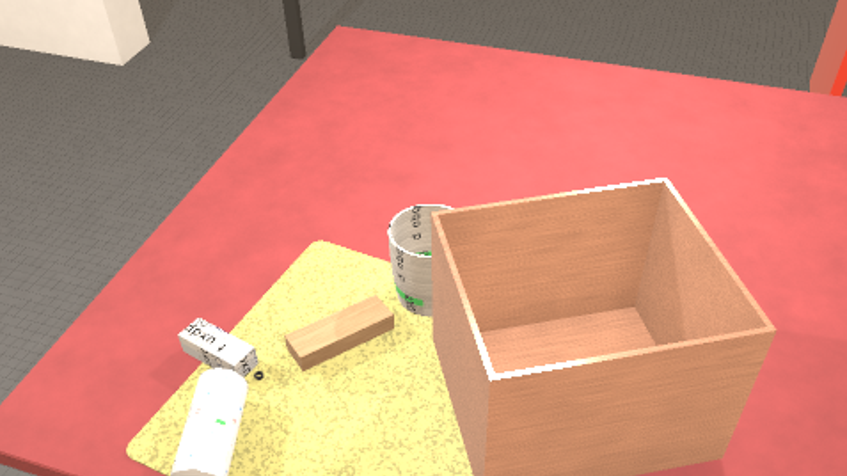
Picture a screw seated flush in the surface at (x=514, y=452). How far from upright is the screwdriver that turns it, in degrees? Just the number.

90

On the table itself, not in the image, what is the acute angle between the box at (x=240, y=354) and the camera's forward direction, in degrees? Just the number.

55

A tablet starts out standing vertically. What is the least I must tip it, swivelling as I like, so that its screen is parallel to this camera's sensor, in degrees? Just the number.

40

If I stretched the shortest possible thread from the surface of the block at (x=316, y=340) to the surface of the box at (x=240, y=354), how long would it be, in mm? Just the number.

37

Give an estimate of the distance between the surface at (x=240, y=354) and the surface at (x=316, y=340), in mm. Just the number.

86

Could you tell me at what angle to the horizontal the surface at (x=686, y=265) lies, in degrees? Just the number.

90

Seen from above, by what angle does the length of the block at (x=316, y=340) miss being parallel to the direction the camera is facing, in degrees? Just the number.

58

